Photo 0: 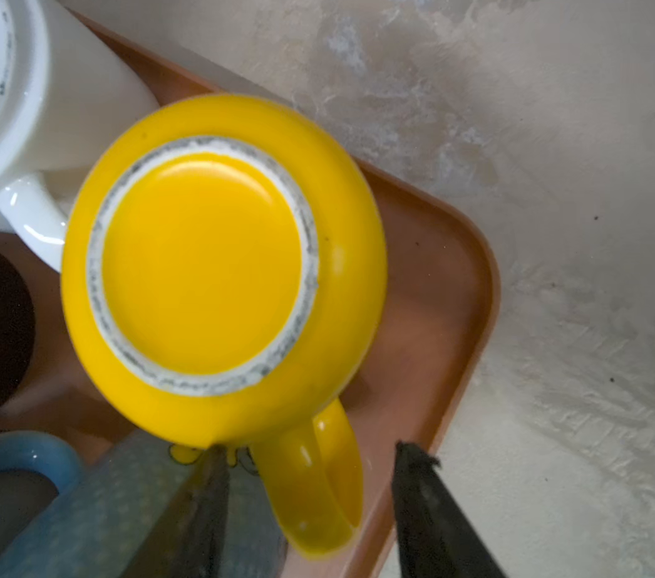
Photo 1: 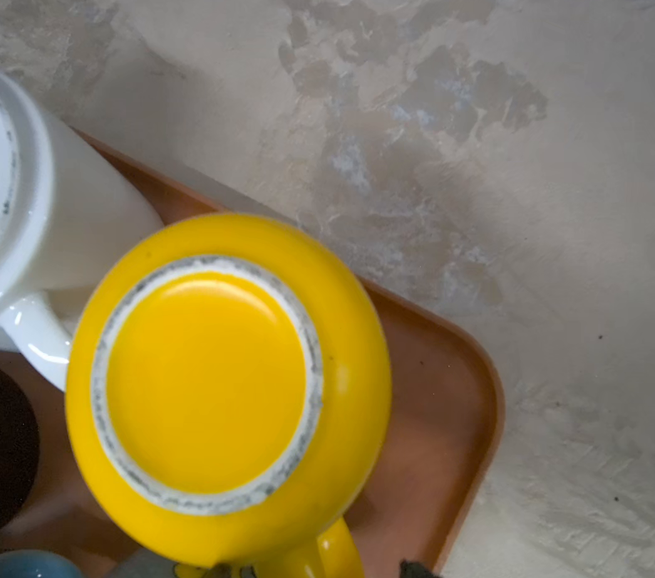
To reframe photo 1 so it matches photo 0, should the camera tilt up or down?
Down
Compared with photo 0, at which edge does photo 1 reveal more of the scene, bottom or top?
Top
